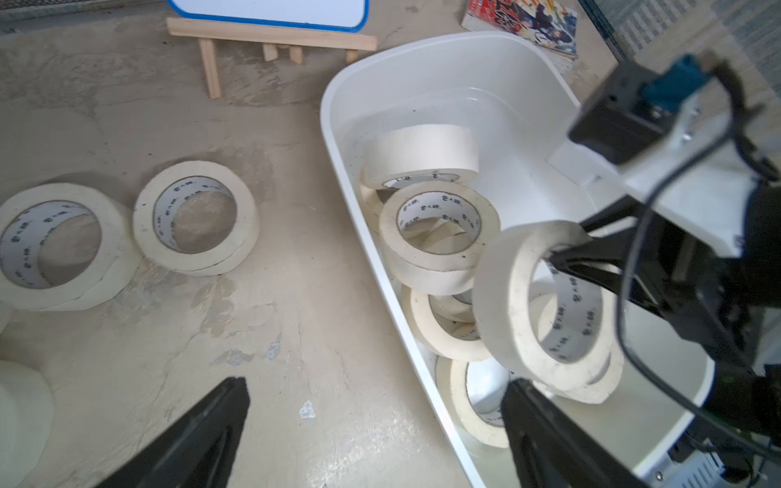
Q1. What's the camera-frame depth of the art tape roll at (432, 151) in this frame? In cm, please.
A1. 23 cm.

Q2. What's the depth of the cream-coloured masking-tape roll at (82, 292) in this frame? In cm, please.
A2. 25 cm.

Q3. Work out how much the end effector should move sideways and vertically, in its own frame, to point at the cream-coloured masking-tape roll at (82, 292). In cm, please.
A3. Left by 27 cm, down by 7 cm.

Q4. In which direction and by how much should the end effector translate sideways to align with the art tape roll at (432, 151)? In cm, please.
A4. Right by 5 cm.

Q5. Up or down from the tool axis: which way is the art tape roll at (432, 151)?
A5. Up.

